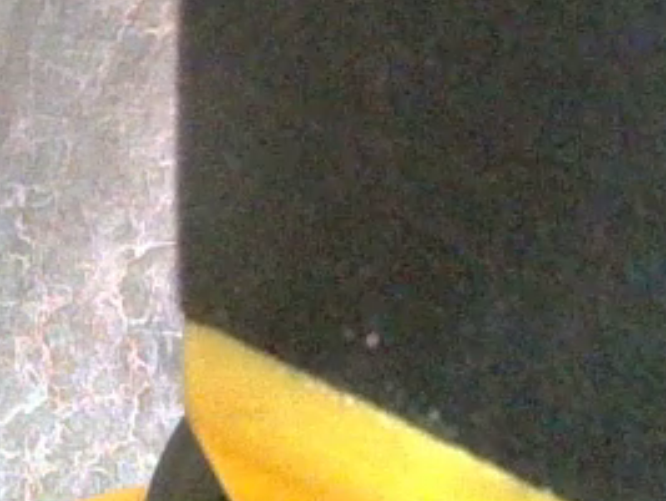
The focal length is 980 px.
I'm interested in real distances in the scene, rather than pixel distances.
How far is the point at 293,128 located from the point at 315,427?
15 millimetres

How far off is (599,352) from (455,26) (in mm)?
14

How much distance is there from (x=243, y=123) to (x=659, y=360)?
19 millimetres

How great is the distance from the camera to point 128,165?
0.947 ft

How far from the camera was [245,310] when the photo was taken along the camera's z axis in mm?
45

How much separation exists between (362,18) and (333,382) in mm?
17

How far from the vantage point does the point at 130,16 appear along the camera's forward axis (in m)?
0.301

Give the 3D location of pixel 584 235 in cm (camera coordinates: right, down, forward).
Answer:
(1.0, -0.1, 3.7)

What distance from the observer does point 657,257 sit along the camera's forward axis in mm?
37

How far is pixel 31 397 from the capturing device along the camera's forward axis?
0.885 feet

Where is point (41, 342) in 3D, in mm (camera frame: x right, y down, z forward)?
(-78, 24, 274)

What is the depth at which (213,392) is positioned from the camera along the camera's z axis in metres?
0.049

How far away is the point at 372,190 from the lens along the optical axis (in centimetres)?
4.0

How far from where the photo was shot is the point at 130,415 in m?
0.271

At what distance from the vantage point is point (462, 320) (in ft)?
0.134

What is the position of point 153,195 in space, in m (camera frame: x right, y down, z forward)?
(-0.051, -0.016, 0.287)
